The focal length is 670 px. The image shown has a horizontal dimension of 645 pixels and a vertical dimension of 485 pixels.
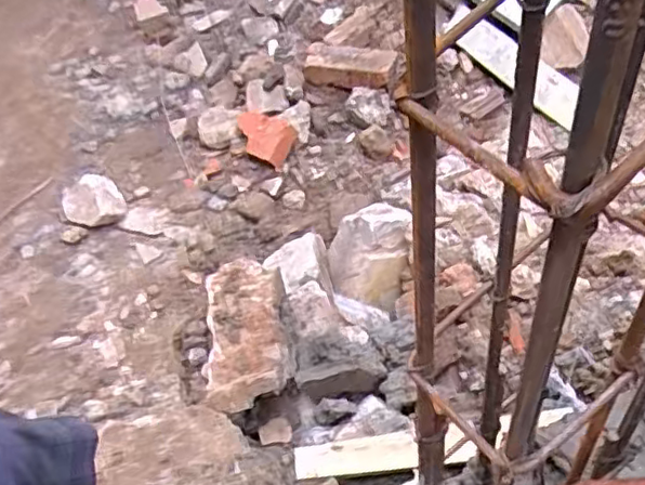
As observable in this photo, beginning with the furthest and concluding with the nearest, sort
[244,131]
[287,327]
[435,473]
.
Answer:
[244,131]
[287,327]
[435,473]

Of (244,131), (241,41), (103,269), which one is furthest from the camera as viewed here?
(241,41)

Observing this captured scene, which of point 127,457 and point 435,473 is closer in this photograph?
point 435,473

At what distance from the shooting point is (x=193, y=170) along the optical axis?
1.195 metres

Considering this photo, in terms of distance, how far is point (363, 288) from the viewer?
3.248 feet

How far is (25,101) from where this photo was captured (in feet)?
4.323

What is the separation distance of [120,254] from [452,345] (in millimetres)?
535

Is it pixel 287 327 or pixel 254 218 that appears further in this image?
pixel 254 218

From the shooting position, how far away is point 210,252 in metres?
1.054

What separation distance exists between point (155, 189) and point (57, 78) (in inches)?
15.48

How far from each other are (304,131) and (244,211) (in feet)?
0.595

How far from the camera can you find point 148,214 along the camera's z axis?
1.120 metres

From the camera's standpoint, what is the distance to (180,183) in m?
1.150

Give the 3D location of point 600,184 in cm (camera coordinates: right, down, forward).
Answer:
(7.2, -1.5, 17.4)

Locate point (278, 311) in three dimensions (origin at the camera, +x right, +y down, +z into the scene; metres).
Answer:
(-0.059, 0.093, 0.905)

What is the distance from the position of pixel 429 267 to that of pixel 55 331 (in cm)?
79.2

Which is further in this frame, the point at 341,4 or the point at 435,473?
the point at 341,4

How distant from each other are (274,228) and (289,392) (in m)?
0.284

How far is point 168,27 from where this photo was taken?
4.617ft

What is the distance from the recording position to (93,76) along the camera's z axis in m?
1.363

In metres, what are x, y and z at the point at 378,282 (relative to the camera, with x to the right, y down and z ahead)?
(0.082, 0.058, 0.986)

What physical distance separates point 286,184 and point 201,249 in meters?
0.187

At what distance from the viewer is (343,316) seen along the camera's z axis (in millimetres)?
935
